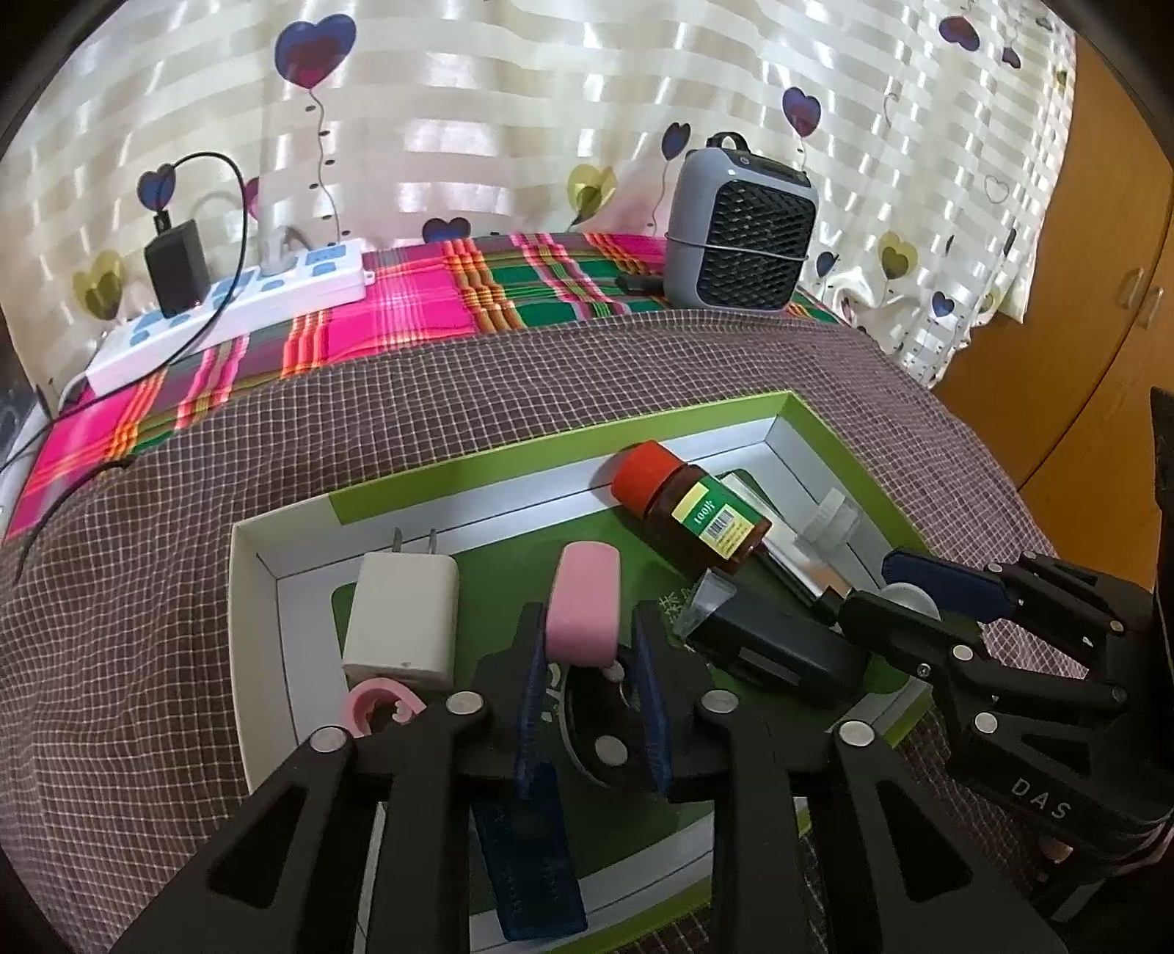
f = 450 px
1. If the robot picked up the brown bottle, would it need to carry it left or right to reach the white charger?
left
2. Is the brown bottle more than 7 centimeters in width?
no
